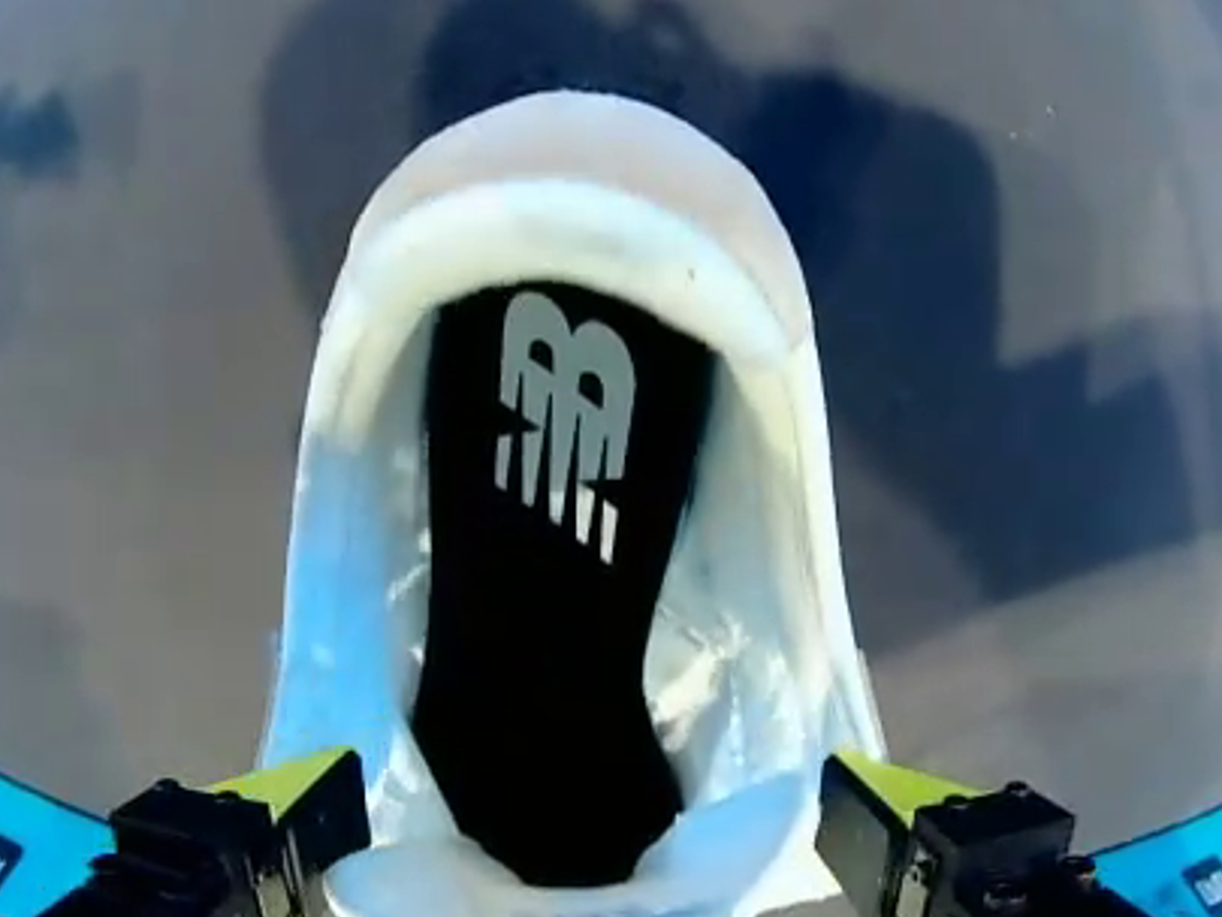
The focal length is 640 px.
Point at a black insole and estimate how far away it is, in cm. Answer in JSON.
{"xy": [544, 598], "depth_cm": 14.7}
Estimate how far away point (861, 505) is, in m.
0.19
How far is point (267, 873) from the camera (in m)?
0.07
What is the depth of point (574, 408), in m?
0.13
